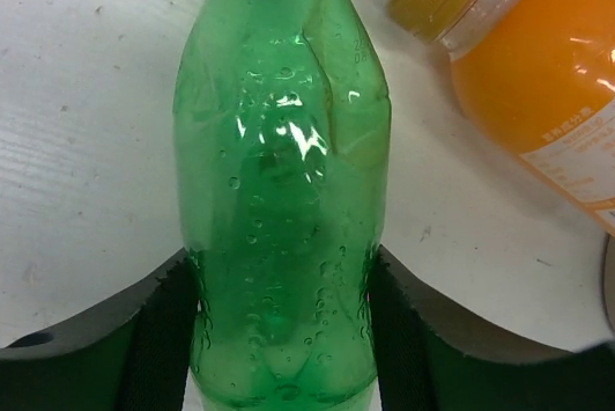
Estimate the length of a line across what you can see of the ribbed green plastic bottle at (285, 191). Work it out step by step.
True size ≈ 5.4 cm
Opposite edges: (178, 191), (385, 191)
Size in the image = 385 - 178 = 207 px
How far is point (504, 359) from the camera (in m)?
0.063
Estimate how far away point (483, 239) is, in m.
0.185
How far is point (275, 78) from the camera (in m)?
0.101
